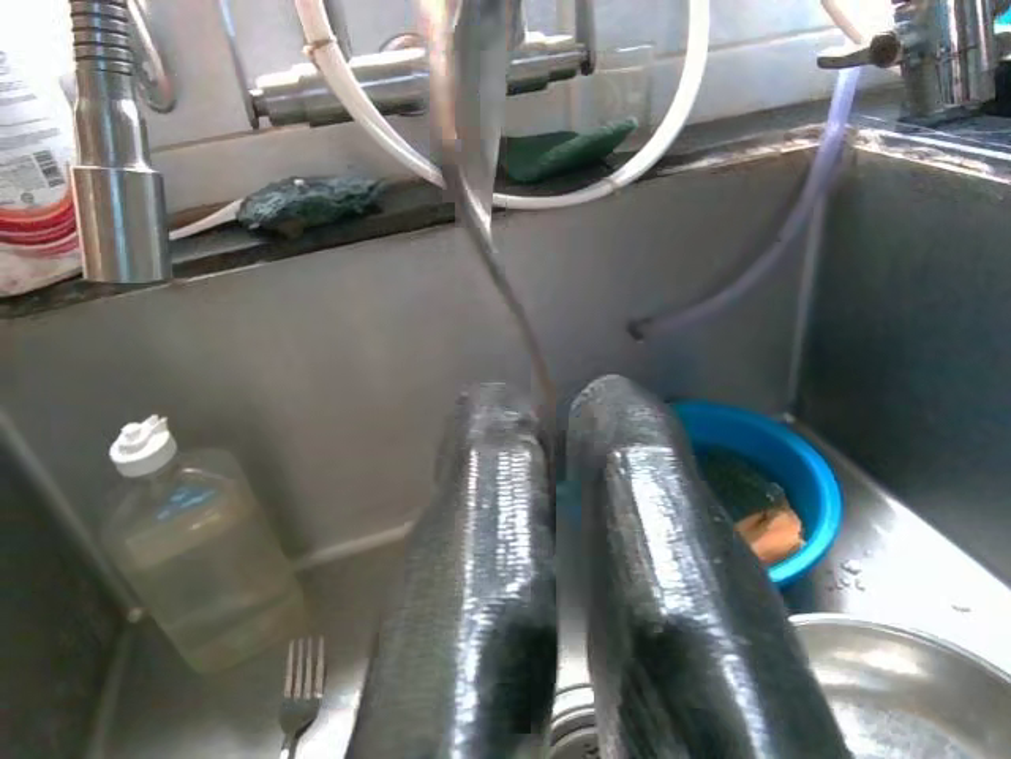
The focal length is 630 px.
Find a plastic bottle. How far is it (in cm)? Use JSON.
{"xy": [190, 536], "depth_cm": 32.1}
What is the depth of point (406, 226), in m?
0.339
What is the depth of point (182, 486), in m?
0.321
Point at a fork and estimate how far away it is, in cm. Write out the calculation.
Location: (300, 696)
Endpoints: (283, 695), (321, 699)
Size in the image = √((321 − 283)² + (699 − 695)²) = 38 px
Real size ≈ 2.2 cm
Depth = focal length × real size / size in the image = 630 × 2.2 / 38 = 36.5 cm
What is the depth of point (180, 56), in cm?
32.0
